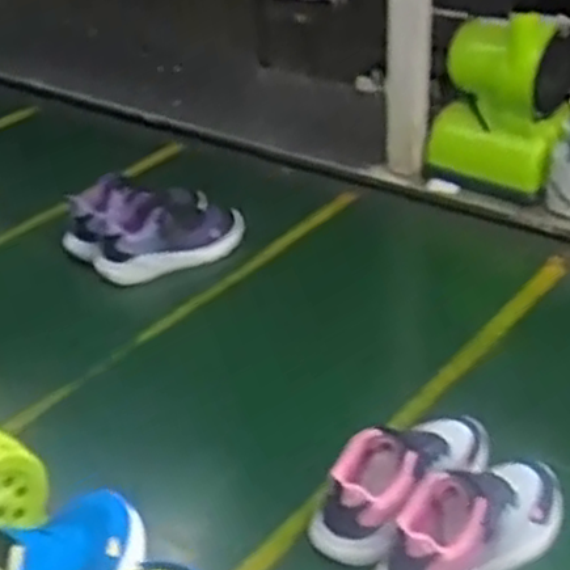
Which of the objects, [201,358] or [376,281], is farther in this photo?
[201,358]

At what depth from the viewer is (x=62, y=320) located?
1.311 metres

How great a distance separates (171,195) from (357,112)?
0.988ft

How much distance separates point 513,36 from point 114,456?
98.8 centimetres

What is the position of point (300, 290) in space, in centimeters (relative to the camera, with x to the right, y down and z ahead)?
(2.5, 0.9, 151.8)

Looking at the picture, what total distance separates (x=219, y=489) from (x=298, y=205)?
1.828 ft

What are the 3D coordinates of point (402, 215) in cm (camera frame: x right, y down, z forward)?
(16.3, -9.6, 134.3)

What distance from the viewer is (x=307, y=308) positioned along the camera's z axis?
4.991ft

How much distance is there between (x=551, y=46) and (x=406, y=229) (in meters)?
0.301

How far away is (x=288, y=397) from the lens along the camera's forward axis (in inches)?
62.98

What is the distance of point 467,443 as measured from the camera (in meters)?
0.915

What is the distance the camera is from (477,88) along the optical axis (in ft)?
4.287

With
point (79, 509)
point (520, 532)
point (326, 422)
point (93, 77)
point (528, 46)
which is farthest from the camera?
point (93, 77)

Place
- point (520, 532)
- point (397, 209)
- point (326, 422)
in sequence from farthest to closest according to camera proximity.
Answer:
point (326, 422) → point (397, 209) → point (520, 532)

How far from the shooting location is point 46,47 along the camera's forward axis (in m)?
2.018

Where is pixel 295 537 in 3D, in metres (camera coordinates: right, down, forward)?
(0.009, 0.222, 0.832)

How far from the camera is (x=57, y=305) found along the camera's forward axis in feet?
4.283

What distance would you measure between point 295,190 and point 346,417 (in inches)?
15.00

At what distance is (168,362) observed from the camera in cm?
164.8

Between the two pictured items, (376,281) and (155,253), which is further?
(376,281)

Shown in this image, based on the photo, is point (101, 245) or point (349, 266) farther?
point (349, 266)

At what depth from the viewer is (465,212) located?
1.267 m

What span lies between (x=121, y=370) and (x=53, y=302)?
0.382 meters
